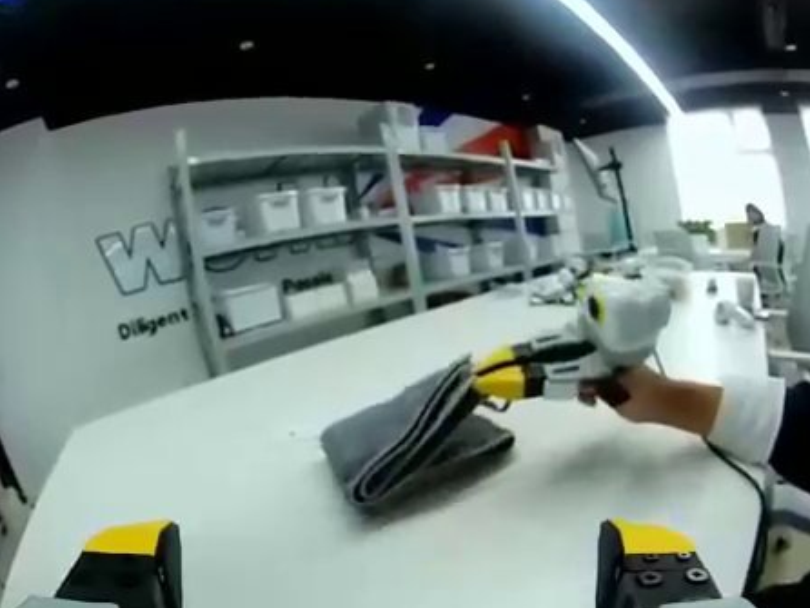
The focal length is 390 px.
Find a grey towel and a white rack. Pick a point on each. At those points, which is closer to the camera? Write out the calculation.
Grey towel: at (425, 431), depth: about 34.7 cm
White rack: at (253, 166), depth: about 224.4 cm
Comparison: 34.7 < 224.4
Closer to the camera: grey towel
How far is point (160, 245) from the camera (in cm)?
229.1
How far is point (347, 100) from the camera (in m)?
3.01
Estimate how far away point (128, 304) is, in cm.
219.8
